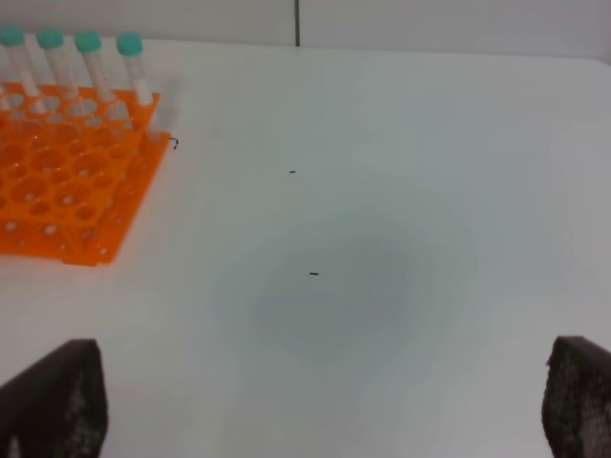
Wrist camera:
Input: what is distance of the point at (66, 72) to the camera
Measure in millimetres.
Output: 512 mm
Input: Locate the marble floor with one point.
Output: The camera can't see the marble floor from here.
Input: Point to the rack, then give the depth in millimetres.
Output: (67, 191), 469 mm
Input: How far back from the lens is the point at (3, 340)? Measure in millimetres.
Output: 428 mm
